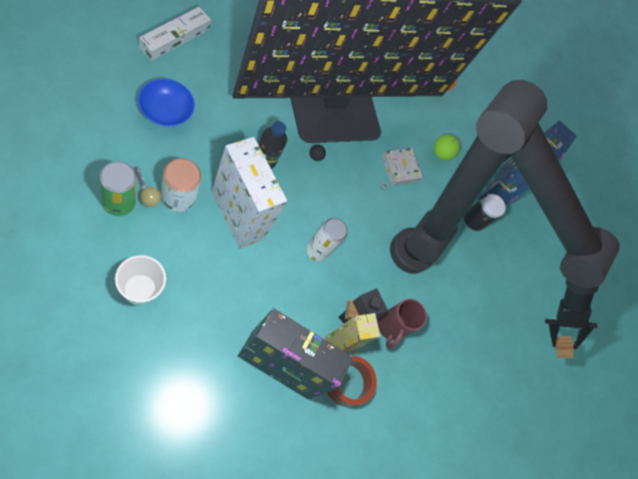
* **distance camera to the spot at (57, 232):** 115 centimeters
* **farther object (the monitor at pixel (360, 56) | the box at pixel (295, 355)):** the monitor
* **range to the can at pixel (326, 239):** 118 centimeters
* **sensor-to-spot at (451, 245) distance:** 142 centimeters
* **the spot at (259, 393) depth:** 115 centimeters
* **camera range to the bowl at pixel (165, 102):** 132 centimeters
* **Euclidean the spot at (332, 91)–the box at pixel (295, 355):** 65 centimeters
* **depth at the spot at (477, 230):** 144 centimeters
